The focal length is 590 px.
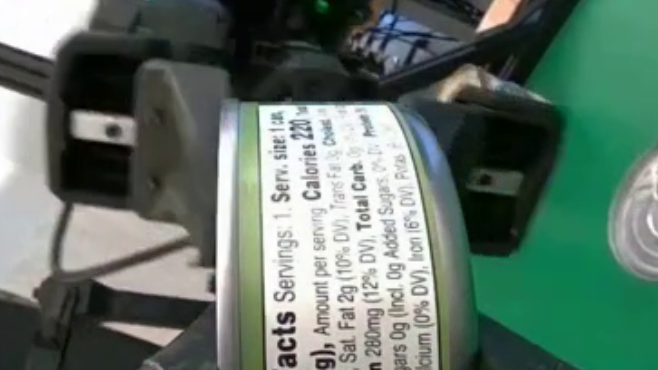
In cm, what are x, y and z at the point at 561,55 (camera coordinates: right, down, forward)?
(20.7, -11.6, 55.2)

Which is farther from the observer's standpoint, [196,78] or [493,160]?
[493,160]

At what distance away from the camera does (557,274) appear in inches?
17.58

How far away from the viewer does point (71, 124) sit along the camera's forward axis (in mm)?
206

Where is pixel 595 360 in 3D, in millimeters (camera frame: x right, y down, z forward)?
(168, 111, 379)

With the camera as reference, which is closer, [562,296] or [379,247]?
[379,247]

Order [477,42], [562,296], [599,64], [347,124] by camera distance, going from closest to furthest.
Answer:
1. [347,124]
2. [562,296]
3. [599,64]
4. [477,42]

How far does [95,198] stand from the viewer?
21.9 cm

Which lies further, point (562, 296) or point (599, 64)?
point (599, 64)

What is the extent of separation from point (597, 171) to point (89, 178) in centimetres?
36.5

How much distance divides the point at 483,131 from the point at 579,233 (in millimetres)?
260

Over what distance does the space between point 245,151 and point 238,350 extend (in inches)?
1.18

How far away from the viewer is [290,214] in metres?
0.082

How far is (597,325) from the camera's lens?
0.388m

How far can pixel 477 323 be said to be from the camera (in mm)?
81

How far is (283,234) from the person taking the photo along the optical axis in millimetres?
79

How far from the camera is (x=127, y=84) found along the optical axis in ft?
0.686

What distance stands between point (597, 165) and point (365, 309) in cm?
42.0

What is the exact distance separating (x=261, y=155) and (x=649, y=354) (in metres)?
0.334

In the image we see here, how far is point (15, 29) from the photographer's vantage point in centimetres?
342.9

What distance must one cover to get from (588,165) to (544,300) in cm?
10.6

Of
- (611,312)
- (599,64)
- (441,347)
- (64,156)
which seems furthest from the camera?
(599,64)

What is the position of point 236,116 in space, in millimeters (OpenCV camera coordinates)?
(-15, -11, 95)
